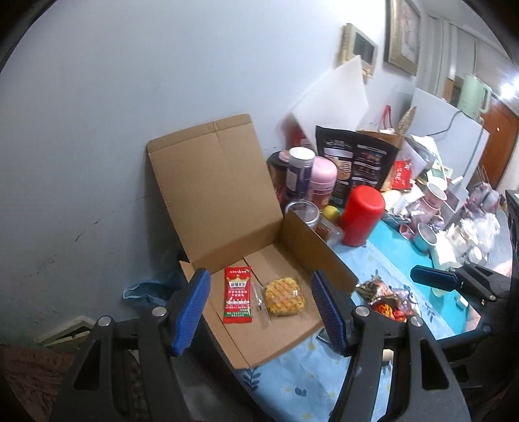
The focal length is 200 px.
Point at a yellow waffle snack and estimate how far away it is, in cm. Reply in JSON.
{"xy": [283, 299], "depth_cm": 37.6}
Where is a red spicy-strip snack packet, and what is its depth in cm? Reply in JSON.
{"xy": [236, 311], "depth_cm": 37.5}
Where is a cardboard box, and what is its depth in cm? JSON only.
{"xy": [211, 173], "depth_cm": 36.9}
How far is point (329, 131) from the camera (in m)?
0.472
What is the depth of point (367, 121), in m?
0.714
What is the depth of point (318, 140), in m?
0.504
